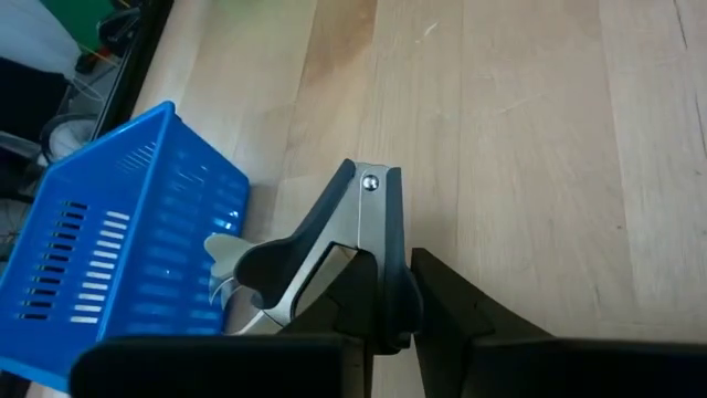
- Camera distance of the surface at (x=14, y=213), in millimeters? Tell me briefly.
- Close to 2778 mm.
- From the camera, how far is the surface at (x=335, y=143), in millimeters? Answer in a sentence.
- I'd say 169 mm.
- Say how much deeper the surface at (x=86, y=54) sits than the surface at (x=558, y=149). I need it in millimeters. Tell me briefly.
- 3863 mm, approximately.
- Can you tell me whether the surface at (x=421, y=301) or the surface at (x=242, y=164) is closer to the camera? Tell me briefly.
- Going with the surface at (x=421, y=301).
- Not the pixel distance, the real one: how far is the surface at (x=335, y=143) from the surface at (x=603, y=49), in millimeters? Answer in a sentence.
- It's about 107 mm.
- Checking: how far is the surface at (x=603, y=49) from my camera right now, in millimeters? Tell me briefly.
- Somewhere near 112 mm.
- how far away is the surface at (x=14, y=213) from the surface at (x=421, y=301)
I need it in millimeters. Tell me briefly.
- 3810 mm
